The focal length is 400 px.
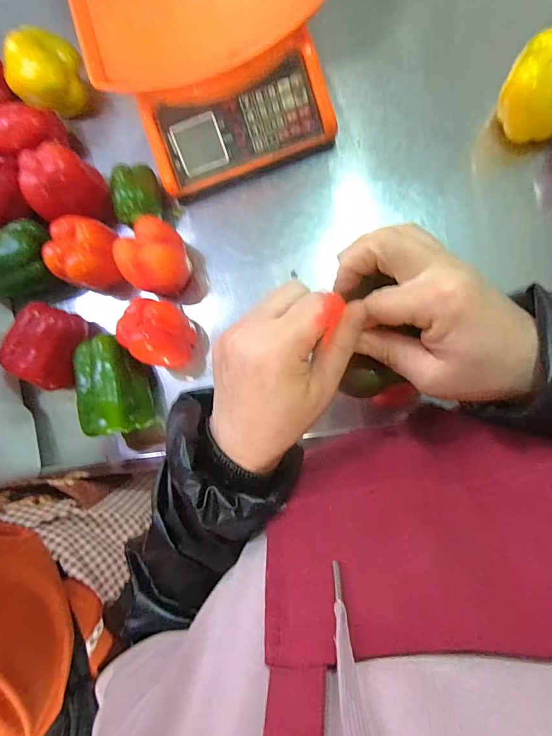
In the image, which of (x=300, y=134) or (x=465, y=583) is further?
(x=300, y=134)

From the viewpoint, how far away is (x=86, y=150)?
2.005ft

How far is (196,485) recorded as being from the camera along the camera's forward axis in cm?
23.6

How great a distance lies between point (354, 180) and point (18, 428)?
0.534 meters

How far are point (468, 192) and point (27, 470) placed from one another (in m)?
0.655

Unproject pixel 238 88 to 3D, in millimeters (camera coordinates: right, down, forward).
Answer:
(-45, -331, 480)

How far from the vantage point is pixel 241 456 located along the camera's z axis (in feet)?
0.795

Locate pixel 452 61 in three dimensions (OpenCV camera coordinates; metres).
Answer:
(0.230, -0.399, 0.528)

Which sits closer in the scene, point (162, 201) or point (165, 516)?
point (165, 516)

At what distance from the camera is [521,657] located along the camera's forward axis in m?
0.158

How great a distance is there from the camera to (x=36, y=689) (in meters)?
0.346

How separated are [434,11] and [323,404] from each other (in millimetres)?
613

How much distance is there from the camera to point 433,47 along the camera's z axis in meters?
0.535

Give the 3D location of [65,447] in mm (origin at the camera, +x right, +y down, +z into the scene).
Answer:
(-306, 115, 586)

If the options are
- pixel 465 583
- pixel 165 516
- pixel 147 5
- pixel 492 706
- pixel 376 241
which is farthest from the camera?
pixel 147 5

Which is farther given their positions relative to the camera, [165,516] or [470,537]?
[165,516]

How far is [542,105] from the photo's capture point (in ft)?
1.477

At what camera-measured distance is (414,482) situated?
231 mm

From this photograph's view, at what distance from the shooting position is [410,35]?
1.778ft

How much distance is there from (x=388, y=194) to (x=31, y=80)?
1.597 feet

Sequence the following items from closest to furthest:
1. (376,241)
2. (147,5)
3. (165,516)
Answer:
(376,241), (165,516), (147,5)

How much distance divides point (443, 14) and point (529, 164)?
23.8cm

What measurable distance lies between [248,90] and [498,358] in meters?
0.449
